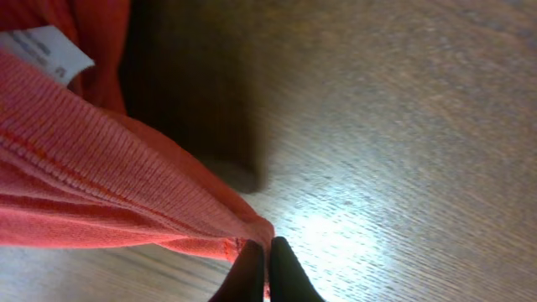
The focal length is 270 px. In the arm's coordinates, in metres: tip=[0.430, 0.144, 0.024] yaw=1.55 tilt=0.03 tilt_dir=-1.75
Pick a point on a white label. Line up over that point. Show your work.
White label: at (42, 46)
Spot straight below the gripper: (268, 197)
Offset right in the picture ~ -0.073 m
Offset up in the picture ~ 0.065 m
Picture right, in the arm's axes = (cos(yaw), sin(yaw)) = (cos(1.55), sin(1.55)) = (0.021, 1.000)
Picture up, in the arm's axes = (-sin(yaw), cos(yaw)) = (-1.000, 0.021)
Move = offset right * picture right + offset up * picture up = -0.073 * (0.021, 1.000) + 0.065 * (-1.000, 0.021) = (-0.067, -0.072) m
Goal = tip + move = (0.430, 0.144) + (-0.067, -0.072) = (0.363, 0.072) m
Length of the move = sqrt((-0.067)**2 + (-0.072)**2) = 0.098 m
Already lined up (within 0.02 m)? 0.098 >= 0.02, so no
